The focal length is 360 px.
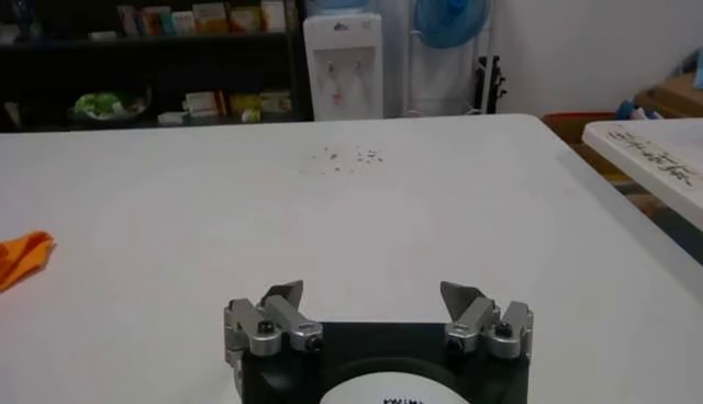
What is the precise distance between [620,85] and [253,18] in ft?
5.83

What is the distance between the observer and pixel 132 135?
653 millimetres

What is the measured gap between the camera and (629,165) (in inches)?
14.78

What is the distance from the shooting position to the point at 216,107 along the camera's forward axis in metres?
1.79

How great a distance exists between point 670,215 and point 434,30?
3.810 feet

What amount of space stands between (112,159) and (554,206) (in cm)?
63.0

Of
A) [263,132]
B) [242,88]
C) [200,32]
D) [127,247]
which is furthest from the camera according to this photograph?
[242,88]

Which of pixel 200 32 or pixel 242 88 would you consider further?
pixel 242 88

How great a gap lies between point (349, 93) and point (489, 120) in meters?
0.98

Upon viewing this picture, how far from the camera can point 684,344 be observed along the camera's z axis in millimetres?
243

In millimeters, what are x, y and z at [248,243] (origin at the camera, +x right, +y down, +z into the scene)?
(-108, 40, 364)

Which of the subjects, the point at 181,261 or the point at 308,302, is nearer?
the point at 308,302

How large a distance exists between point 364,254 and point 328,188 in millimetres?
132

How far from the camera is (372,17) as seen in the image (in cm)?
133.4

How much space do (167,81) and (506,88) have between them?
171.6cm

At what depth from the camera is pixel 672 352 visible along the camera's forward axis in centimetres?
23.9

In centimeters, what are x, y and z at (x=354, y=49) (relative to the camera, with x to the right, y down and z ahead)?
(-0.6, -59.5, 139.1)

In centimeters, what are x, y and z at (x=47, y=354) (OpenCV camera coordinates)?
(-22.9, 11.2, 26.5)

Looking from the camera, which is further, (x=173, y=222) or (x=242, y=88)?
(x=242, y=88)

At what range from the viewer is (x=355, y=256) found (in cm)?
33.8

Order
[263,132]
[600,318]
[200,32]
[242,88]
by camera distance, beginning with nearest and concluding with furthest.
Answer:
1. [600,318]
2. [263,132]
3. [200,32]
4. [242,88]

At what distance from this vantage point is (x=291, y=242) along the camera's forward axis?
36.1 cm

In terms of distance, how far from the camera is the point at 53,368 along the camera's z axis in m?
0.25
